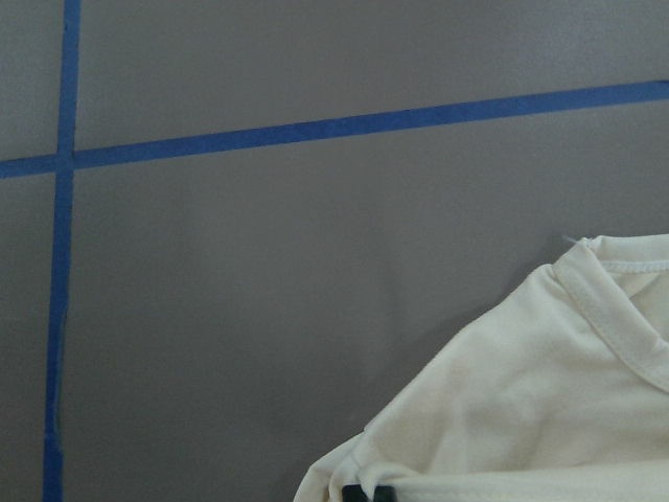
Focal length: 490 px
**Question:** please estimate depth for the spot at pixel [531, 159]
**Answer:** It's roughly 23 cm from the lens.

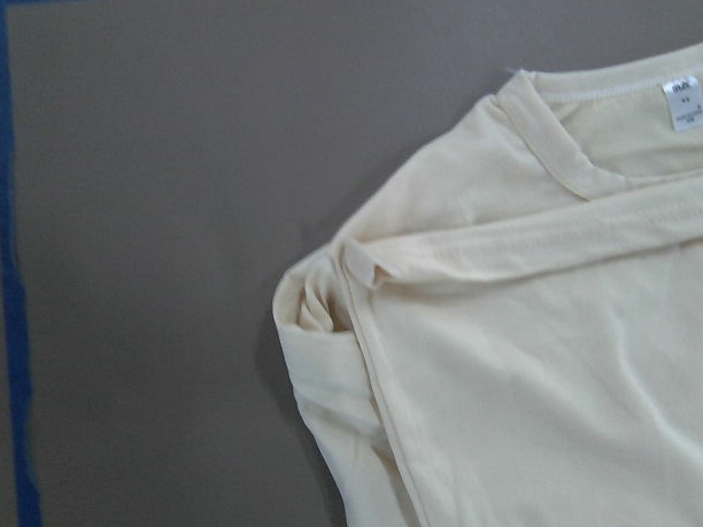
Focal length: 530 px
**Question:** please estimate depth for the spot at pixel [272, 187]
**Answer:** It's roughly 26 cm from the lens.

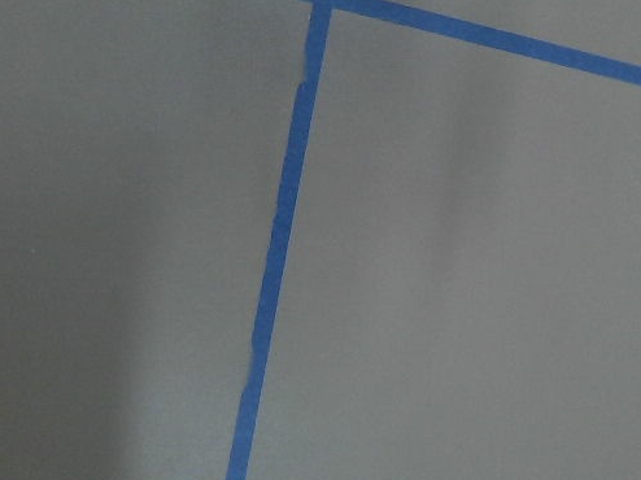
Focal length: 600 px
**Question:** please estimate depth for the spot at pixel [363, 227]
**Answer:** It's roughly 32 cm from the lens.

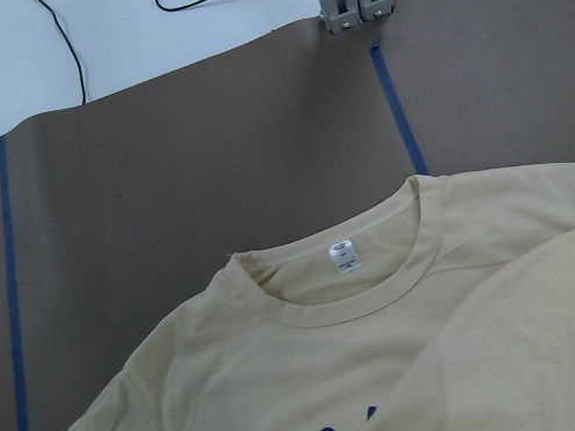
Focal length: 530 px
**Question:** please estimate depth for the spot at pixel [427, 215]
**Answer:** It's roughly 44 cm from the lens.

